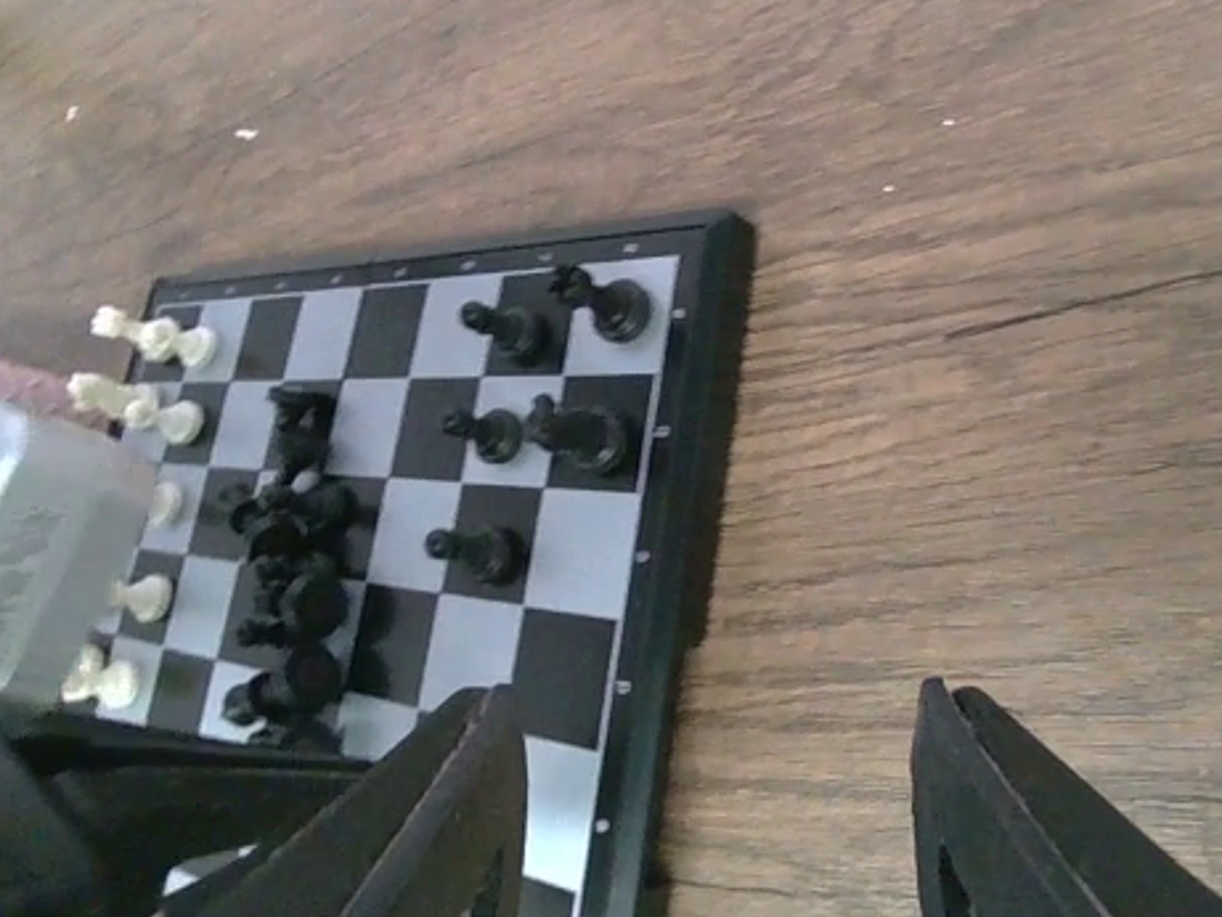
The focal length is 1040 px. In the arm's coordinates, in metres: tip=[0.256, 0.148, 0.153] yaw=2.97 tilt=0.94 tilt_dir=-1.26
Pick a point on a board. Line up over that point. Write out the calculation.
Board: pixel (653, 512)
Where the gripper would land: (1094, 762)
Gap right in the picture ~ -0.096 m
Gap up in the picture ~ 0.060 m
Picture right, in the arm's axes = (cos(yaw), sin(yaw)) = (cos(2.97), sin(2.97)) = (-0.985, 0.171)
Picture up, in the arm's axes = (-sin(yaw), cos(yaw)) = (-0.171, -0.985)
Move = gap right * picture right + gap up * picture up = -0.096 * (-0.985, 0.171) + 0.060 * (-0.171, -0.985) = (0.084, -0.076) m
Target = tip + move = (0.256, 0.148) + (0.084, -0.076) = (0.340, 0.072) m
Distance to move = sqrt(0.084**2 + (-0.076)**2) = 0.113 m
Lined up already (within 0.02 m)? 0.113 >= 0.02, so no
